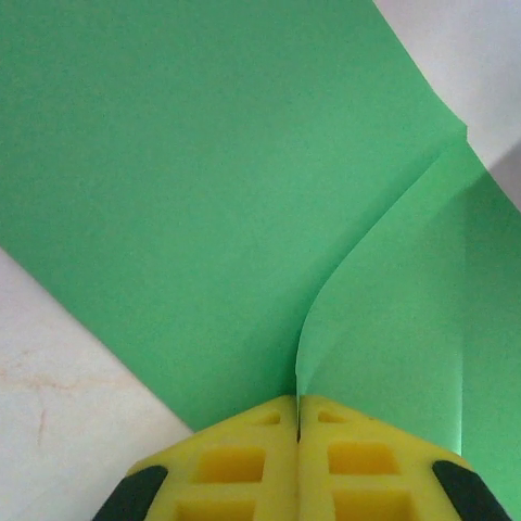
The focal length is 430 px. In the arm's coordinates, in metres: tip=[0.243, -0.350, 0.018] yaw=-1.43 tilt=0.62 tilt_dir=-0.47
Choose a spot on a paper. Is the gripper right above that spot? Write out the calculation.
Paper: at (217, 185)
Spot straight below the gripper: (298, 417)
Offset right in the image ≈ -0.018 m
Offset up in the image ≈ 0.050 m
Image right, in the arm's axes = (cos(yaw), sin(yaw)) = (cos(-1.43), sin(-1.43)) = (0.140, -0.990)
Image up, in the arm's axes = (-sin(yaw), cos(yaw)) = (0.990, 0.140)
Move = offset right * image right + offset up * image up = -0.018 * (0.140, -0.990) + 0.050 * (0.990, 0.140) = (0.047, 0.025) m
Goal = tip + move = (0.243, -0.350) + (0.047, 0.025) = (0.290, -0.325) m
Distance to move = sqrt(0.047^2 + 0.025^2) = 0.053 m
Lined up (within 0.02 m)? 0.053 >= 0.02, so no
